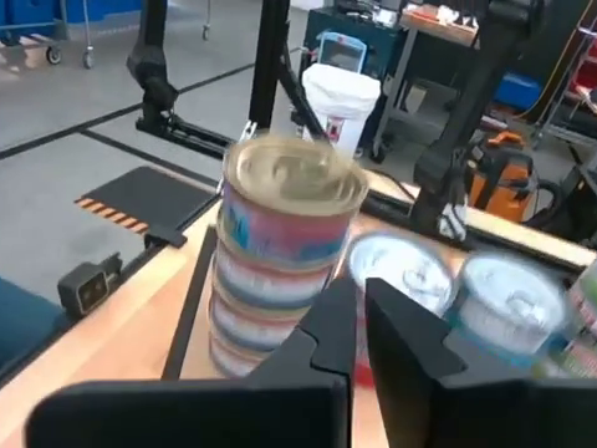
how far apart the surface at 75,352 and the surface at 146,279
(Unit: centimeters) 13.0
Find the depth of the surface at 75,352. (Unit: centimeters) 45.3
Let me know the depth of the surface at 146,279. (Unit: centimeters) 55.7
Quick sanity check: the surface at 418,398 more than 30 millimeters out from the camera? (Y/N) Y.
